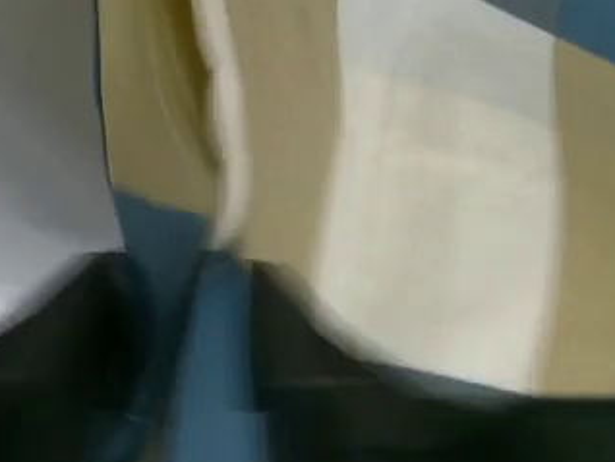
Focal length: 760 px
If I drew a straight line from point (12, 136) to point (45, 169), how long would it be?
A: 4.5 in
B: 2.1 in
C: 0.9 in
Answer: C: 0.9 in
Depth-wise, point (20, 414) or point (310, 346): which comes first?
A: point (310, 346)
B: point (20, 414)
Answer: B: point (20, 414)
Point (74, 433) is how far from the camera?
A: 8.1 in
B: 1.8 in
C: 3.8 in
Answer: C: 3.8 in
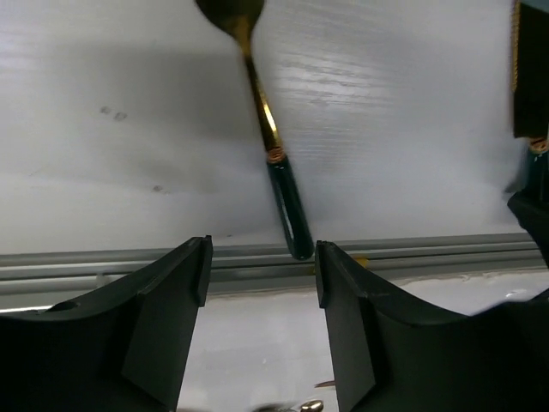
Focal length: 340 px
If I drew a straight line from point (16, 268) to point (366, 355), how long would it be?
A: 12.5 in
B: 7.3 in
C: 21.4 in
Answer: B: 7.3 in
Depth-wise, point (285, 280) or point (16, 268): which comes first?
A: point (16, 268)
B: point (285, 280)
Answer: A: point (16, 268)
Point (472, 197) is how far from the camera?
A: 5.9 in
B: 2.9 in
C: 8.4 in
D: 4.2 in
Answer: C: 8.4 in
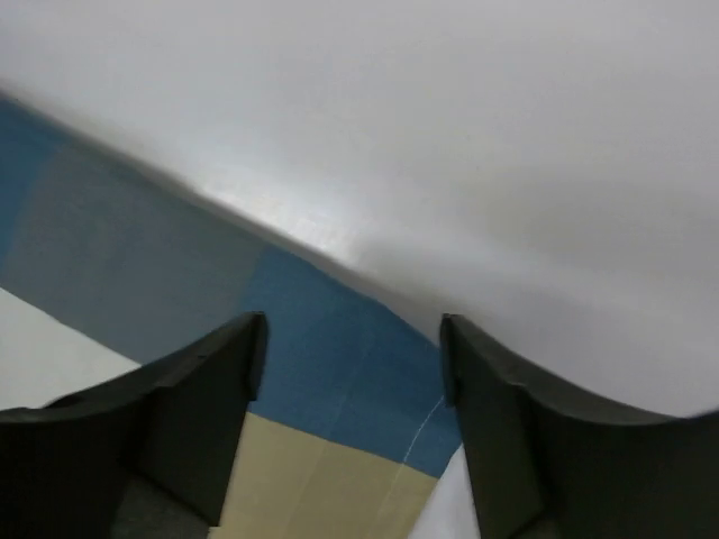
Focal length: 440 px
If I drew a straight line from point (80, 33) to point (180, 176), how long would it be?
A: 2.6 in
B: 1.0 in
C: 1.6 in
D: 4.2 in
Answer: D: 4.2 in
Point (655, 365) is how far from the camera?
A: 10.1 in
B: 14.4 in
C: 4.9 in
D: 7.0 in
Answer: A: 10.1 in
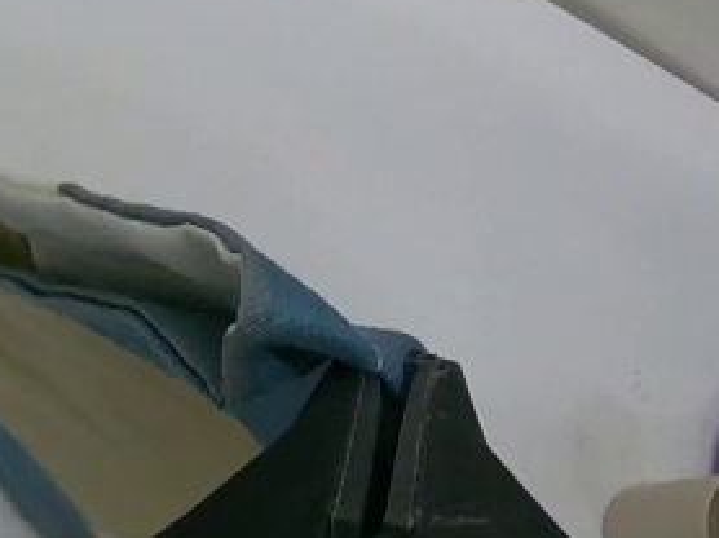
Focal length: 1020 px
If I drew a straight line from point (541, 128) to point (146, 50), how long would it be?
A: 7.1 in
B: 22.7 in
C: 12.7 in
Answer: C: 12.7 in
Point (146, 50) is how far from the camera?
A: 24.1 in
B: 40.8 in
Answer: A: 24.1 in
